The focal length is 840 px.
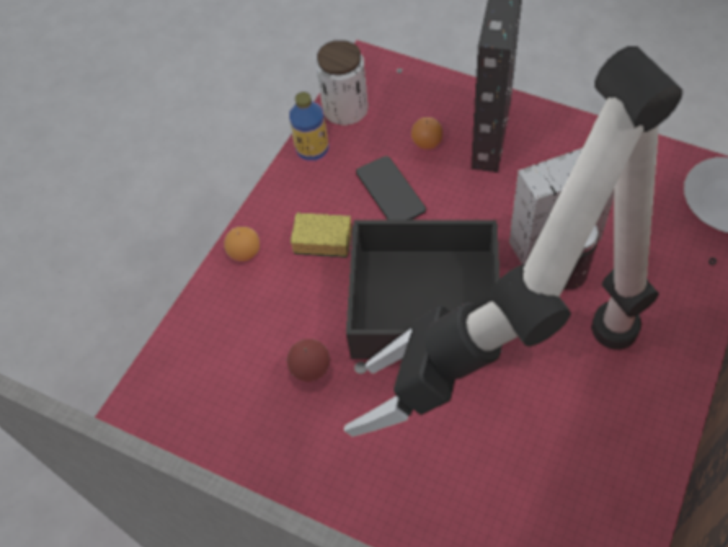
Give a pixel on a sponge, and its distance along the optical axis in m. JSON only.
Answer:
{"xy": [322, 235], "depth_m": 1.467}

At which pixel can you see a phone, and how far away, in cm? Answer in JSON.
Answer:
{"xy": [390, 190], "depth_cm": 154.9}

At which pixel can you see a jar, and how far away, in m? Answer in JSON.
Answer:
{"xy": [341, 82], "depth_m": 1.545}

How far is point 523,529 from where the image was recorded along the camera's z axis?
1219 mm

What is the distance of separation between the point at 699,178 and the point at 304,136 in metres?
0.73

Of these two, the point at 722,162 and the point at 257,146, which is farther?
the point at 257,146

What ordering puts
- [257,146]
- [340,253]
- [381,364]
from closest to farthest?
[381,364], [340,253], [257,146]

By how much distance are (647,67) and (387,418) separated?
18.40 inches

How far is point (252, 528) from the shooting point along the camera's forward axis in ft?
3.03

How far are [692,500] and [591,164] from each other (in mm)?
707

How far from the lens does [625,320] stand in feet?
4.27

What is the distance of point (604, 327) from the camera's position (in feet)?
4.40

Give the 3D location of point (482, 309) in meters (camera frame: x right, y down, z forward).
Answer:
(0.127, 0.039, 0.898)

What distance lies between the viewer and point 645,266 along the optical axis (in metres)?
1.16

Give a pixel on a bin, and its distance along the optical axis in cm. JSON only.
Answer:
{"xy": [415, 275], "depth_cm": 145.6}

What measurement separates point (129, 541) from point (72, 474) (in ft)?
3.04

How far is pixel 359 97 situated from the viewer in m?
1.60

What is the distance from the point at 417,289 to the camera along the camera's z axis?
1.44 m

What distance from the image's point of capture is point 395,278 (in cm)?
145.5

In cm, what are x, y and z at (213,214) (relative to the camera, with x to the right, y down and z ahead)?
(-45.7, -17.9, 258.7)

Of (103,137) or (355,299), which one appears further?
(103,137)
